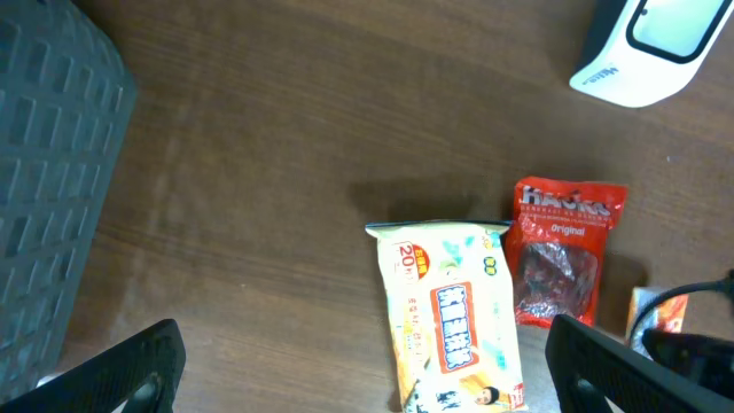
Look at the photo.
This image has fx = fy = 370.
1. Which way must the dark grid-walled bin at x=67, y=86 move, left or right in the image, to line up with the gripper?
right
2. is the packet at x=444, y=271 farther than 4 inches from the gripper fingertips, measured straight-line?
yes
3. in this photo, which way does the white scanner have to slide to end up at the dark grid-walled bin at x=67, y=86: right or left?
left
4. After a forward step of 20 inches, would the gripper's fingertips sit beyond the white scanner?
yes
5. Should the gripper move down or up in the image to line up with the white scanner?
up
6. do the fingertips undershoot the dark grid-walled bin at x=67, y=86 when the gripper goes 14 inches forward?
no
